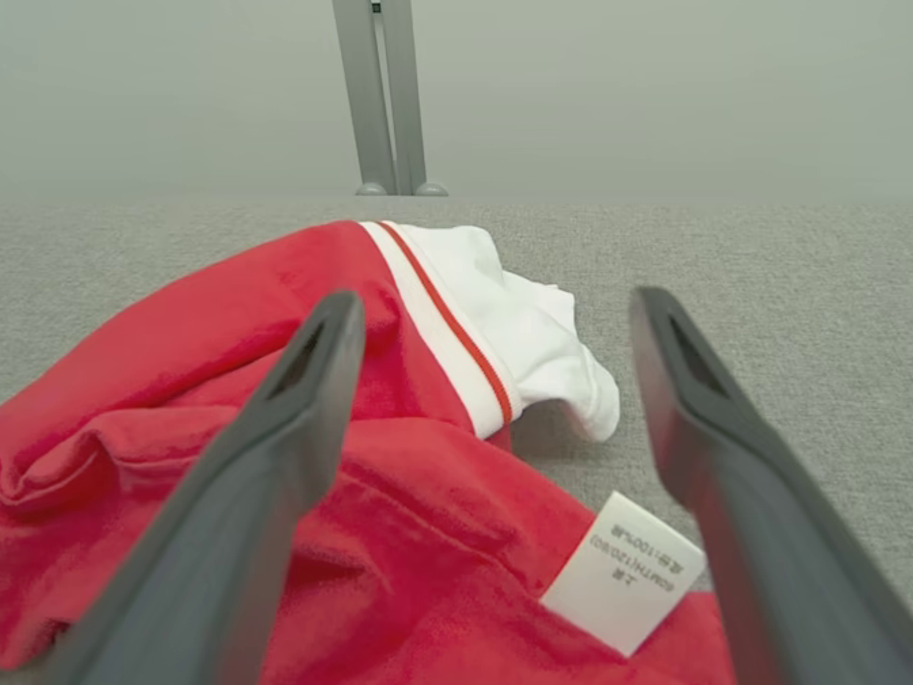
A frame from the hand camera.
### What does the white care label at x=631, y=568 measure across?
a) 4.7 cm b) 2.6 cm c) 1.4 cm
b

### Along the viewing direction, how far away is the white care label at x=631, y=568?
a) 15.7 cm b) 34.3 cm
a

